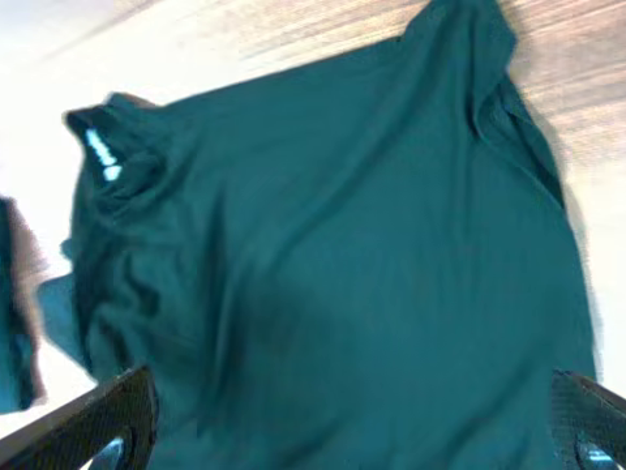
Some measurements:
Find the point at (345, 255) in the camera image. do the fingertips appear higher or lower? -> Lower.
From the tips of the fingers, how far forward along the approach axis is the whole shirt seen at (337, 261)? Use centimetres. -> 28.4cm.
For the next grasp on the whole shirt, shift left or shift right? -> Left.
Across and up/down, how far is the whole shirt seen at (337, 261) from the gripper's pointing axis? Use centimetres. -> Left: 2.4cm, then down: 12.1cm.
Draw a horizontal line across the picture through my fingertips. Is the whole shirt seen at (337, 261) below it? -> No.
